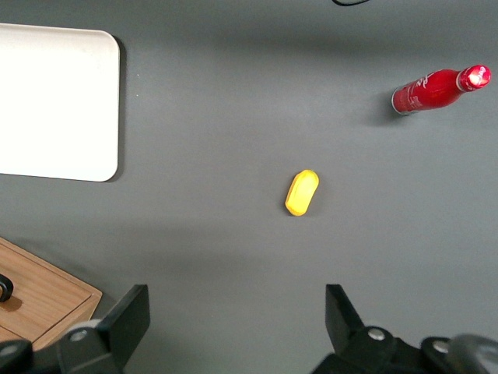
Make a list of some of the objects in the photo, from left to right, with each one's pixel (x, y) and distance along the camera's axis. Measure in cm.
- wooden box: [45, 301], 49.7 cm
- white tray: [59, 87], 53.3 cm
- yellow block: [303, 186], 50.5 cm
- red bottle: [441, 88], 39.3 cm

